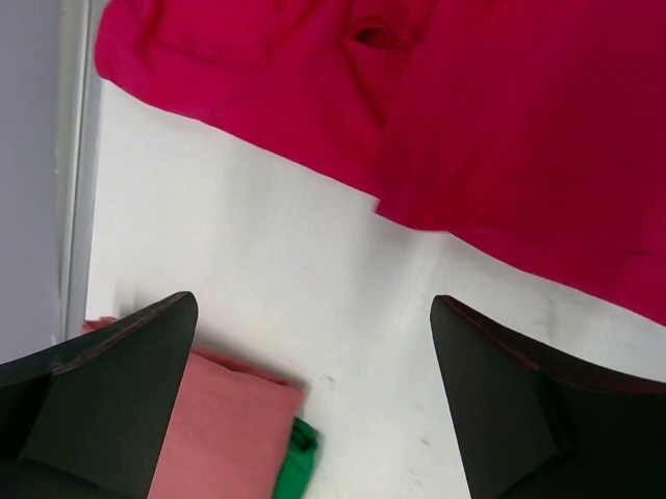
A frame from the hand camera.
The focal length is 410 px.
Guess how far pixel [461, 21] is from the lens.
Around 214 millimetres.
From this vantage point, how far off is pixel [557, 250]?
Around 227 millimetres.
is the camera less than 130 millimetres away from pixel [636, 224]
No.
